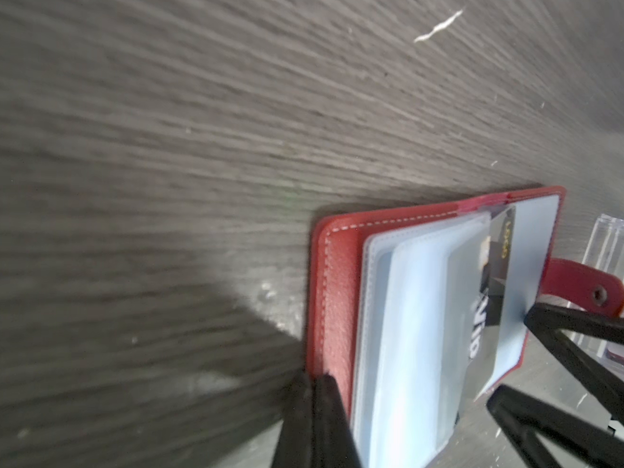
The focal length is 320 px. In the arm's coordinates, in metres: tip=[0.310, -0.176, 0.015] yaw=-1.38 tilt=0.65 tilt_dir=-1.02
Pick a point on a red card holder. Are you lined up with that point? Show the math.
Red card holder: pixel (342, 233)
Spot straight below the gripper: (304, 400)
Error right in the picture ≈ 0.008 m
Error up in the picture ≈ 0.048 m
Picture right, in the arm's axes = (cos(yaw), sin(yaw)) = (cos(-1.38), sin(-1.38)) = (0.190, -0.982)
Picture up, in the arm's axes = (-sin(yaw), cos(yaw)) = (0.982, 0.190)
Move = error right × picture right + error up × picture up = 0.008 × (0.190, -0.982) + 0.048 × (0.982, 0.190) = (0.049, 0.001) m
Target = tip + move = (0.310, -0.176) + (0.049, 0.001) = (0.359, -0.175) m
Length of the move = √(0.049² + 0.001²) = 0.049 m
Lined up (within 0.02 m)? 0.049 ≥ 0.02, so no
